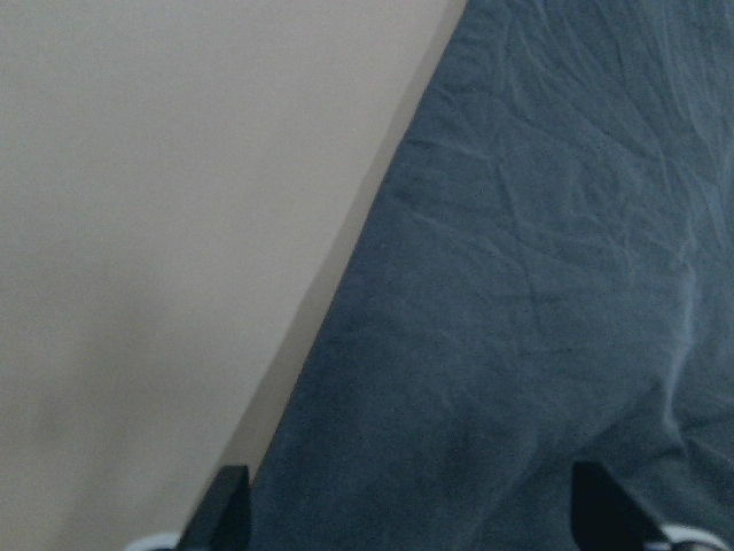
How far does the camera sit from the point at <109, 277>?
About 185 mm.
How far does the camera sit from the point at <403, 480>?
About 241 mm.
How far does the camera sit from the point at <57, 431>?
About 170 mm.
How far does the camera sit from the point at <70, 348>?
About 175 mm.
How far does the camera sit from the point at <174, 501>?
About 190 mm.
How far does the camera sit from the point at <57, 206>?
About 176 mm.
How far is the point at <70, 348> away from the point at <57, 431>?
Just about 26 mm.
